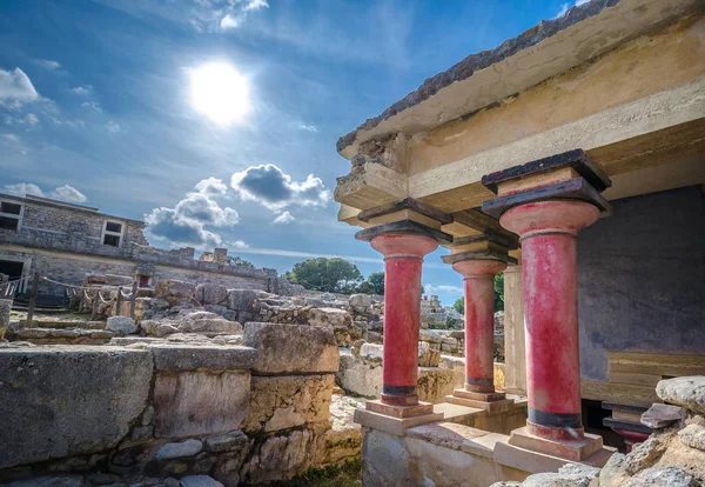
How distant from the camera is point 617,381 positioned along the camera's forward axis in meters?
4.88

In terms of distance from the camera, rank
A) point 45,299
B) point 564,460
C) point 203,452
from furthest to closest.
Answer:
1. point 45,299
2. point 203,452
3. point 564,460

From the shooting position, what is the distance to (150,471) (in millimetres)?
2770

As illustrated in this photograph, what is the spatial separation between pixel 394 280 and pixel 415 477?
1797 millimetres

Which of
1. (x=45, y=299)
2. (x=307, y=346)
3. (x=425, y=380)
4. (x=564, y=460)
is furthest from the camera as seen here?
(x=45, y=299)

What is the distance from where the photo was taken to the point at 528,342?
9.68ft

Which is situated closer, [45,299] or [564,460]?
[564,460]

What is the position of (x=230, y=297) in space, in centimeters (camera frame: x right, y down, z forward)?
(-393, 173, 1234)

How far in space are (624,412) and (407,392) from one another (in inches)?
106

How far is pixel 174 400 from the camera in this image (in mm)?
2955

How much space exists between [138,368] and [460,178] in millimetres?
3108

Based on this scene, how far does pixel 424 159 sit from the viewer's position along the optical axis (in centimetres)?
399

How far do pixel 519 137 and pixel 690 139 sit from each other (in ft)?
3.64

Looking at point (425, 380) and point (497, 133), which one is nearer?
point (497, 133)

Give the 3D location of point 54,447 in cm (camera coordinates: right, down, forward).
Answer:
(-185, 127, 237)

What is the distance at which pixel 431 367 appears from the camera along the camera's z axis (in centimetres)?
632

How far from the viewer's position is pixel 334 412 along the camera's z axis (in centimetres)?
492

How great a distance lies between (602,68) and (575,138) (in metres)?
0.53

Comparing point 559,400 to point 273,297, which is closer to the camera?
point 559,400

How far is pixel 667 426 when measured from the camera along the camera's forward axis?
1604mm

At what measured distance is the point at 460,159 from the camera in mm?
3668

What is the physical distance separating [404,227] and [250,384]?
2.08 meters

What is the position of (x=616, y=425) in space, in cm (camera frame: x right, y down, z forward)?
(296, 204, 429)
